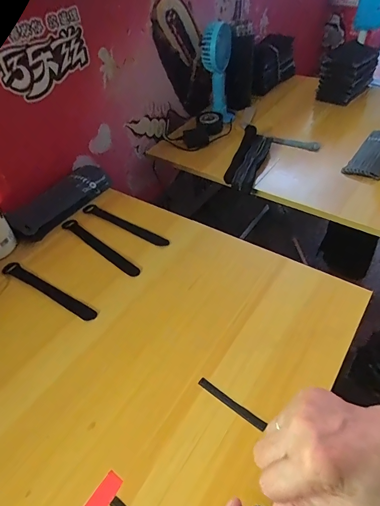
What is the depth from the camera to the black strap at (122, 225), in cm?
59.1
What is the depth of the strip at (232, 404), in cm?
37.1
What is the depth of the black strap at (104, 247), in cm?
56.1
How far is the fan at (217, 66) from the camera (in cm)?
83.2
